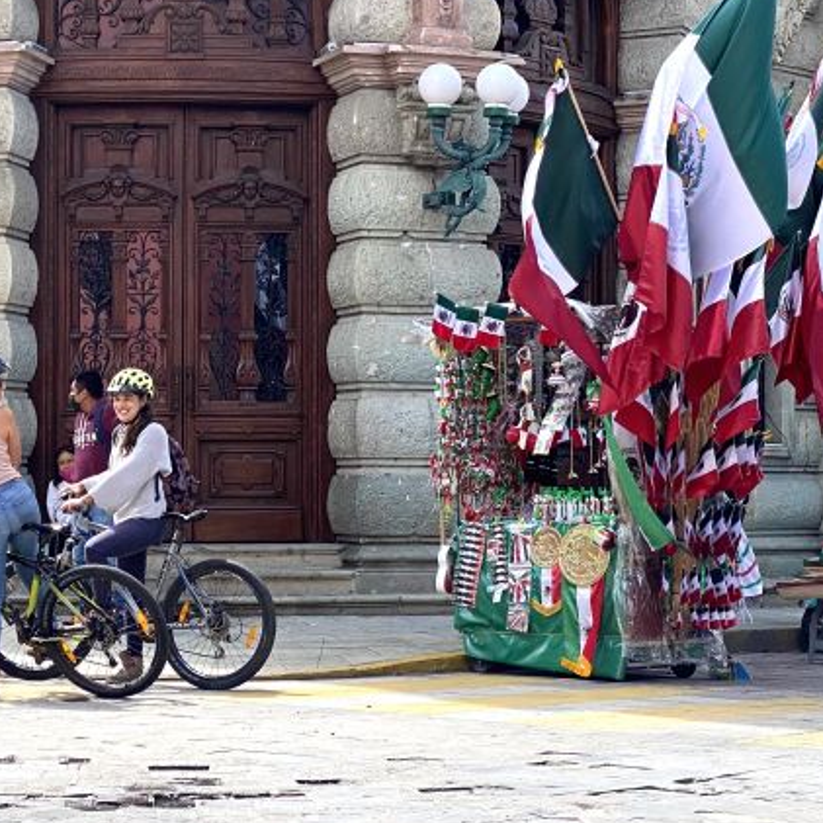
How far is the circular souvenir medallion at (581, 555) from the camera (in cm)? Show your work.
Endpoints: (584, 523), (584, 587)
Actual size ≈ 38.0 cm
Size in pixels = 587 - 523 = 64 px
Focal length ≈ 2260 px
Depth = focal length · actual size / size in pixels = 2260 · 38.0 / 64 = 1341.9 cm
